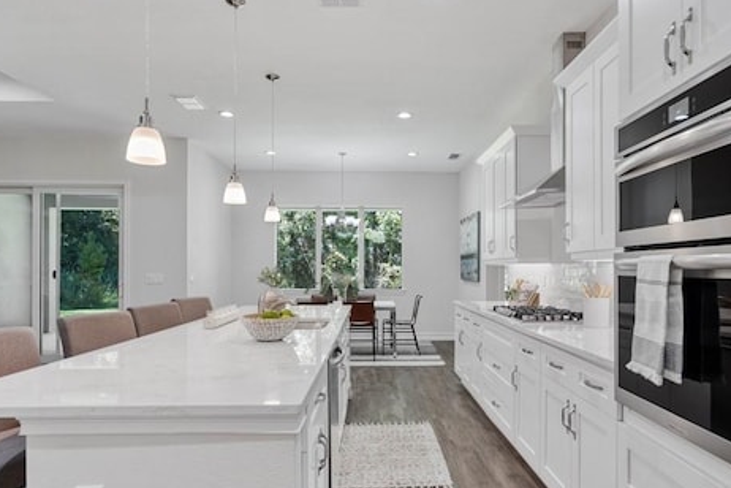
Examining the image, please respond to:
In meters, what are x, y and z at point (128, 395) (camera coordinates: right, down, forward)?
(-0.66, 0.43, 1.33)

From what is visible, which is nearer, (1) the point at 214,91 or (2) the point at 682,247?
(2) the point at 682,247

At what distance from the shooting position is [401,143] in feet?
20.6

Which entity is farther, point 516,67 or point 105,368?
point 516,67

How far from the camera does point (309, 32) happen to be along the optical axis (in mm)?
3331

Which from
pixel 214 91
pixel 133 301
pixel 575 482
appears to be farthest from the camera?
pixel 133 301

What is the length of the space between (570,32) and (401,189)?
16.6 feet

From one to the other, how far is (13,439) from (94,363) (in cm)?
38

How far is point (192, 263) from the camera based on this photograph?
20.6 ft

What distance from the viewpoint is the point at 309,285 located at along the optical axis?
8132mm

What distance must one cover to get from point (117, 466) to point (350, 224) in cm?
705

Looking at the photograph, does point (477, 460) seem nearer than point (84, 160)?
Yes

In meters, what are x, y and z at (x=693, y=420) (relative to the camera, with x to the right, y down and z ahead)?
(0.91, 0.49, 1.25)

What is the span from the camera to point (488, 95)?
4.50m

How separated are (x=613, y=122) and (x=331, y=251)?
6203 mm

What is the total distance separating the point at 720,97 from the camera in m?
1.21

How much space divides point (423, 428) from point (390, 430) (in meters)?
0.26

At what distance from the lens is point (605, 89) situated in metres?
2.41

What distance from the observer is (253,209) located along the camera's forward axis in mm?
8174

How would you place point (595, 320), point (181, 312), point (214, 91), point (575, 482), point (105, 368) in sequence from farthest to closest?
point (214, 91)
point (181, 312)
point (595, 320)
point (575, 482)
point (105, 368)

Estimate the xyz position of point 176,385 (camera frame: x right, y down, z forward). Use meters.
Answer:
(-0.57, 0.43, 1.43)

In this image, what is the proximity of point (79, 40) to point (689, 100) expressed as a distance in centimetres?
385

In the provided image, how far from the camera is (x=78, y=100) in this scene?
4.83 meters
